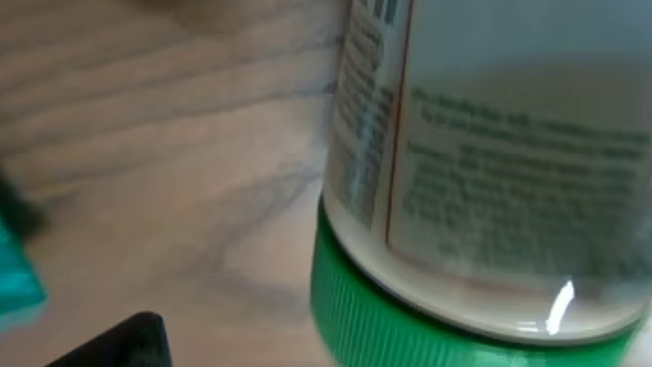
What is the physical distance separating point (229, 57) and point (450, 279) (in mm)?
81

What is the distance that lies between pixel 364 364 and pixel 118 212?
0.305 ft

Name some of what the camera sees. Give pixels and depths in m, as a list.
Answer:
- jar (540, 132): 0.076 m
- table (92, 17): 0.144 m

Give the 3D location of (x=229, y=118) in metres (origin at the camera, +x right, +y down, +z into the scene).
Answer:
(-0.023, -0.016, 0.153)

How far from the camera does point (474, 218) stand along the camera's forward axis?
83mm

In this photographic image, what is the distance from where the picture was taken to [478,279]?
87 millimetres

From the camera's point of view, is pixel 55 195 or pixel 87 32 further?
pixel 55 195

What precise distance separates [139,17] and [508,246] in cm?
10.1

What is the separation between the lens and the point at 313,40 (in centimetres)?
13.9

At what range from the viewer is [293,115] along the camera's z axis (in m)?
0.150

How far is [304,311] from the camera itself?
0.183 m

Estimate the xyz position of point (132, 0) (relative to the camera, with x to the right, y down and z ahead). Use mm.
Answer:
(-43, -41, 140)

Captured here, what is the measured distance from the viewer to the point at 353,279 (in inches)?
4.03

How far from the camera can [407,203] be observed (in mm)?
88

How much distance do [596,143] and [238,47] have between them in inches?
3.58

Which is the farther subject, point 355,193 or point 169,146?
point 169,146

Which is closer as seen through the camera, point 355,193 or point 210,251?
point 355,193

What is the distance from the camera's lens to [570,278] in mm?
85
